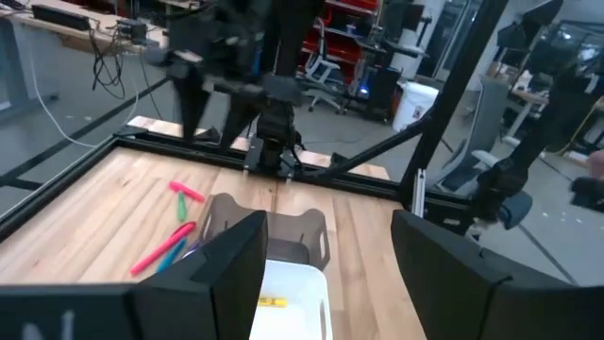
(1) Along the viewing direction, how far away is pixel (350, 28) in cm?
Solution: approximately 380.7 cm
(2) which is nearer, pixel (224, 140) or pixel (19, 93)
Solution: pixel (224, 140)
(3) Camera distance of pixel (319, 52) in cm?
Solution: approximately 369.1 cm
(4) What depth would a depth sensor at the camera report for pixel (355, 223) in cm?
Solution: approximately 69.1 cm
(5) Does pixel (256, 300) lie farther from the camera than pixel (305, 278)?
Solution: no
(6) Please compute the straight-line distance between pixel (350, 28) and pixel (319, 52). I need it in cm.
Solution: approximately 53.8 cm
